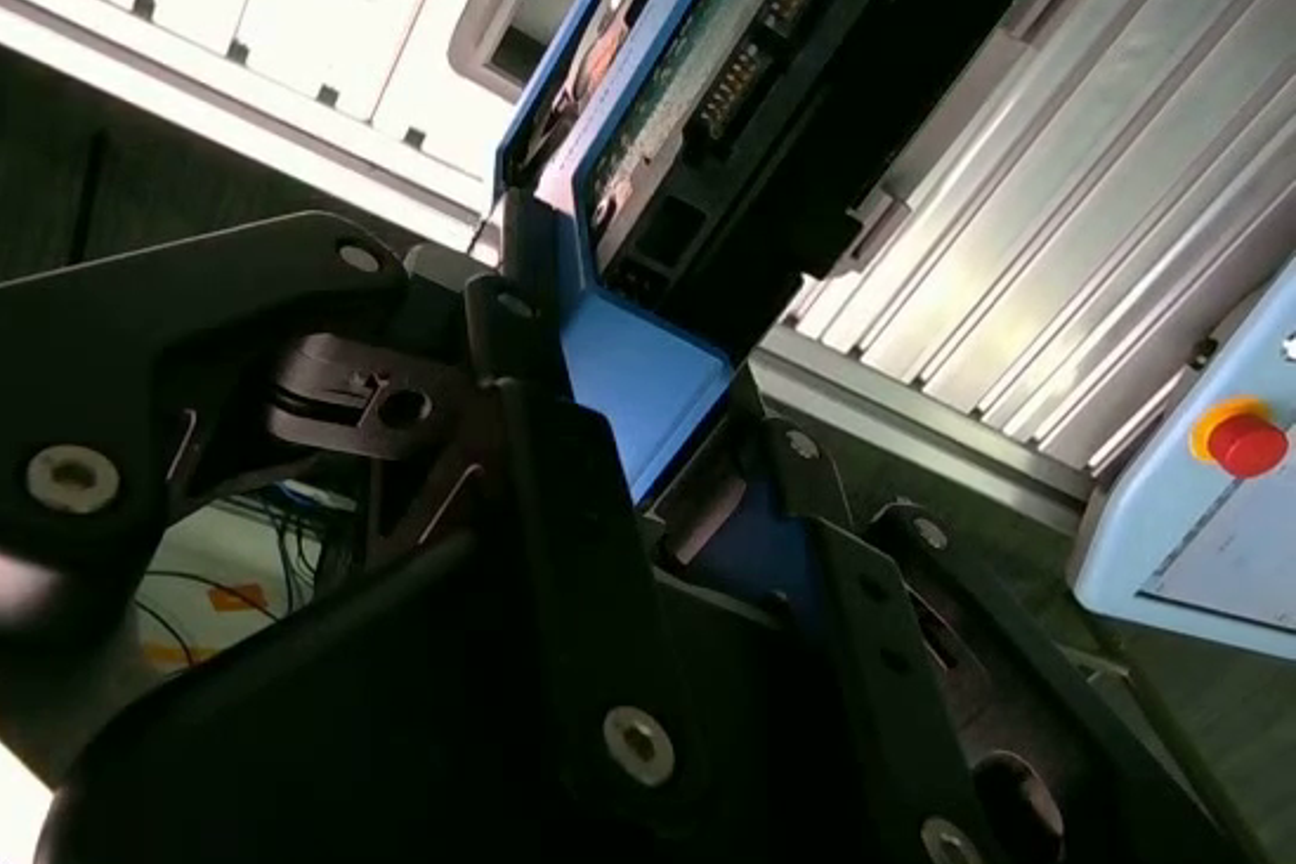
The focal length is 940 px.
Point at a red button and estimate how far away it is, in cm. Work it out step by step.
Location: (1245, 442)
Edges: (1225, 421), (1273, 469)
Span in the image = sqrt((1273 - 1225)^2 + (469 - 421)^2) = 68 px
True span ≈ 3.0 cm
Depth = focal length * true span / span in the image = 940 * 3.0 / 68 = 41.5 cm
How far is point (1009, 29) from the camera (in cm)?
35.6
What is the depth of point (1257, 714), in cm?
191.3
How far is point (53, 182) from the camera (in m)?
1.27
